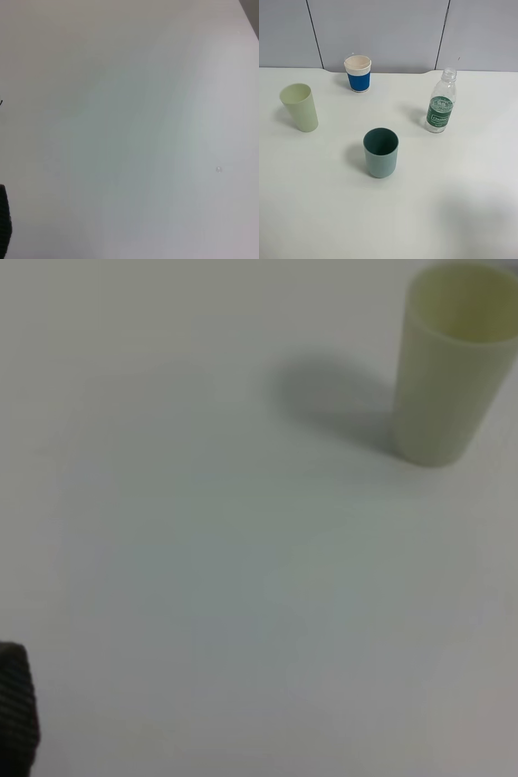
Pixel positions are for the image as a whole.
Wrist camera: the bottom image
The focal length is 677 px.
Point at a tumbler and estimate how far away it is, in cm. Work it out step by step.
Location: (457, 361)
Edge pixels: (398, 356), (508, 372)
Size in the image = sqrt((508 - 398)^2 + (372 - 356)^2) = 111 px
Real size: about 6.6 cm
Distance = focal length * real size / size in the image = 677 * 6.6 / 111 = 40.3 cm
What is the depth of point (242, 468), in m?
0.464
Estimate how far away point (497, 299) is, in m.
0.404
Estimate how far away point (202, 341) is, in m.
0.557
